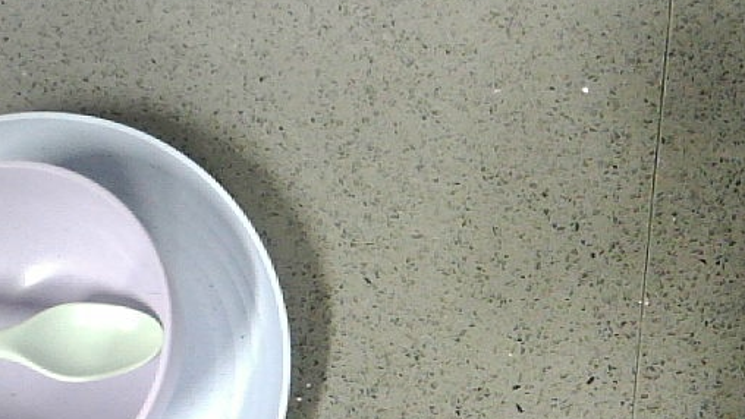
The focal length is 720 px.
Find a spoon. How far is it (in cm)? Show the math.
Position in the image: (74, 340)
Opposite edges: (80, 302), (80, 381)
Size in the image = 381 - 302 = 79 px
Actual size: about 3.4 cm
Distance = focal length * actual size / size in the image = 720 * 3.4 / 79 = 31.0 cm
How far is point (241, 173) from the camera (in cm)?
33.6
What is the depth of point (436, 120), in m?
0.338
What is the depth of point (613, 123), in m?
0.335
